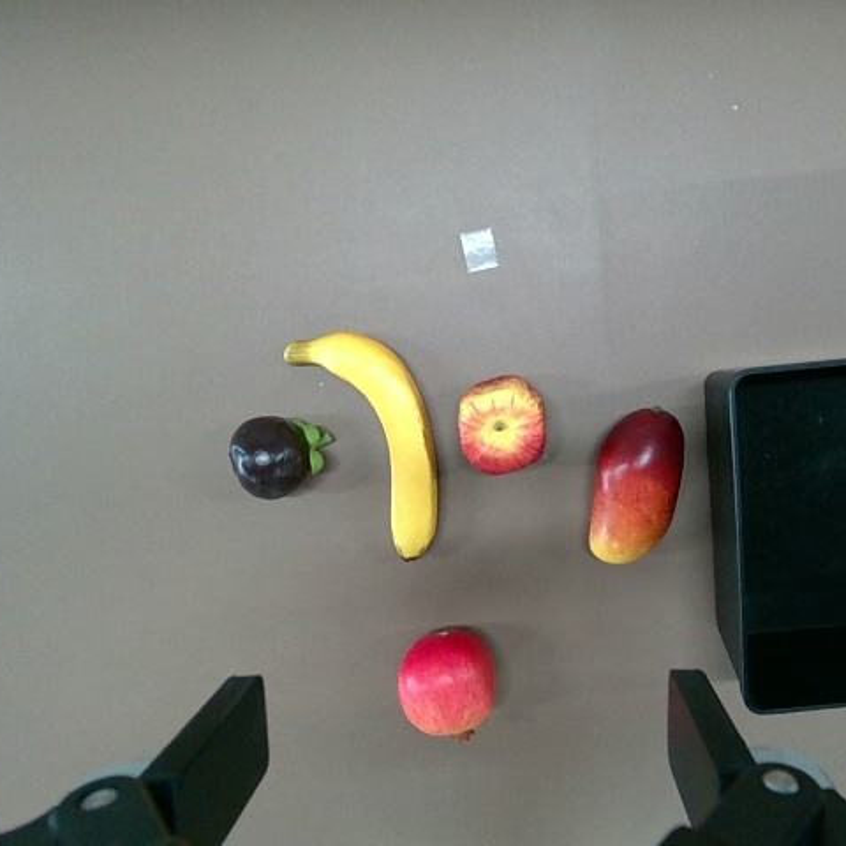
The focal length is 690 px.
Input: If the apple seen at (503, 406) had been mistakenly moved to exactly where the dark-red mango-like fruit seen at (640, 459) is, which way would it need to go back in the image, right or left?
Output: Left.
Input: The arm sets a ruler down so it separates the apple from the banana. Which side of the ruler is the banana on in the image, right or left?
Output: Left.
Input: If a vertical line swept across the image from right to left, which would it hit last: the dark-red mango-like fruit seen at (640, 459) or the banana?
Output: The banana.
